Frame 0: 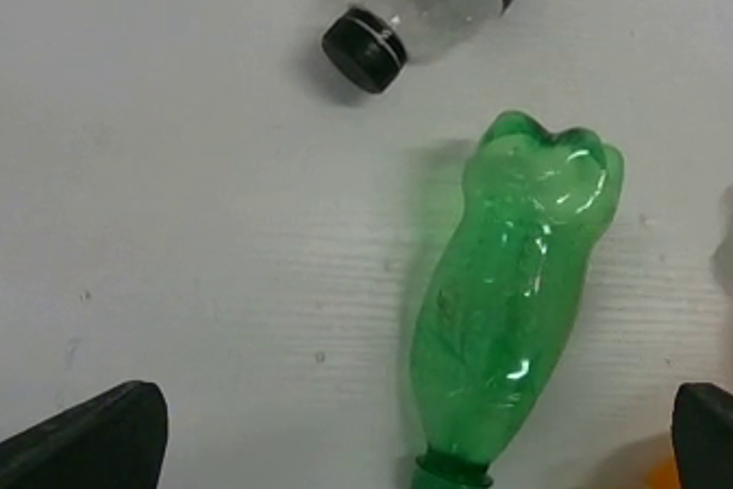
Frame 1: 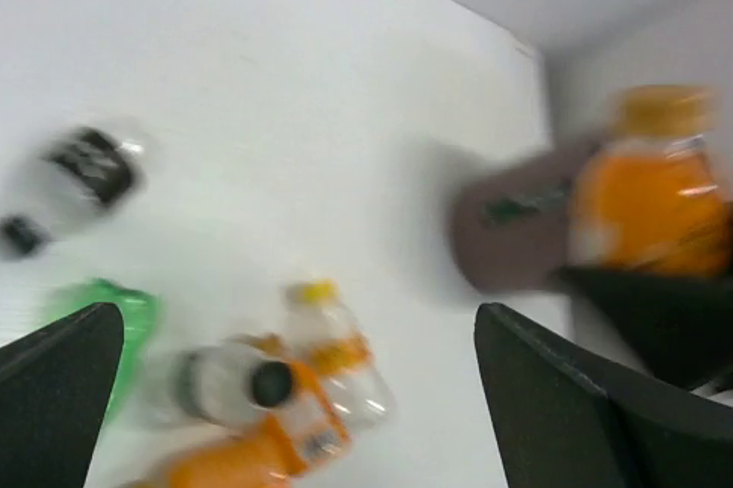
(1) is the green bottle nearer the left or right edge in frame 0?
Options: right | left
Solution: right
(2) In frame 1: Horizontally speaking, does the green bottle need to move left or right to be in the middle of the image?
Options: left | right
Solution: right
